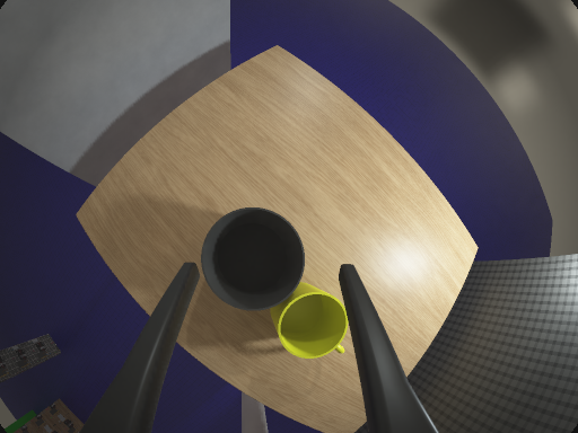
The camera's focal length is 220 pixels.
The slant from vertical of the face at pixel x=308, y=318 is 90°.
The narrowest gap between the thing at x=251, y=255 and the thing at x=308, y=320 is 5 mm.
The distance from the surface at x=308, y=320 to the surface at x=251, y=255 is 145 mm.
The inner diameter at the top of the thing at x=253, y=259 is 119 mm.
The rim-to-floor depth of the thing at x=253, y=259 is 91 mm.
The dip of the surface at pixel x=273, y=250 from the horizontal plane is 0°.
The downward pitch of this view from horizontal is 76°.
